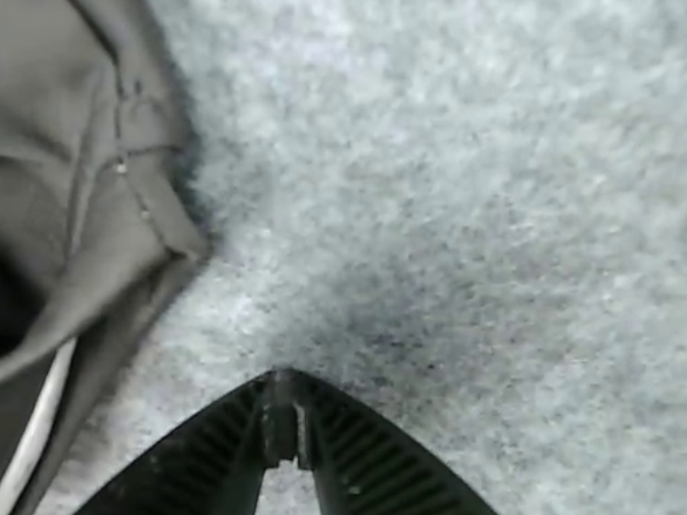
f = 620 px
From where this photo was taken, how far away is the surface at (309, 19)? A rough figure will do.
~9 cm
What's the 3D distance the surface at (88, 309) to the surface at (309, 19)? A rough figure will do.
~5 cm
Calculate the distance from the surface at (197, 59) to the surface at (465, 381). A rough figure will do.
~7 cm
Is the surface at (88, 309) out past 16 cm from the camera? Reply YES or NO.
NO
